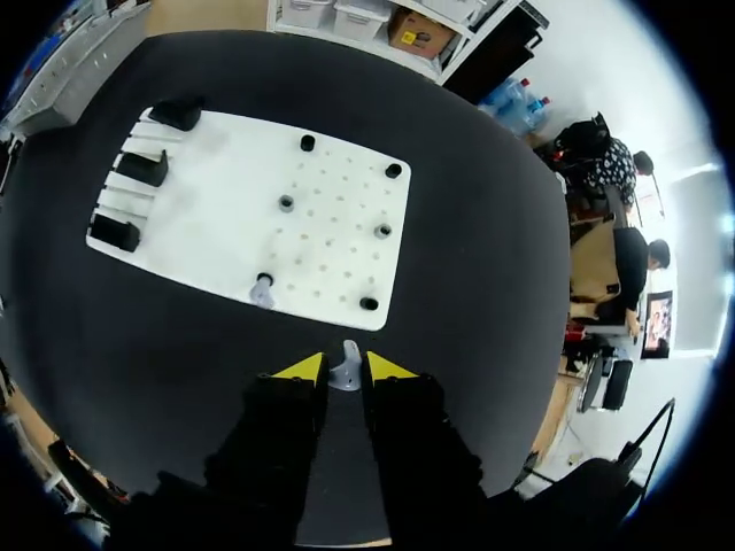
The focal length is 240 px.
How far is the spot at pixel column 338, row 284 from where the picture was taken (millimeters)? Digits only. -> 188
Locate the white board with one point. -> column 333, row 219
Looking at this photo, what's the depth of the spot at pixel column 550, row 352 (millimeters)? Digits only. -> 273
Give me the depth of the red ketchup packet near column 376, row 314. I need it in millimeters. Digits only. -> No red ketchup packet visible.
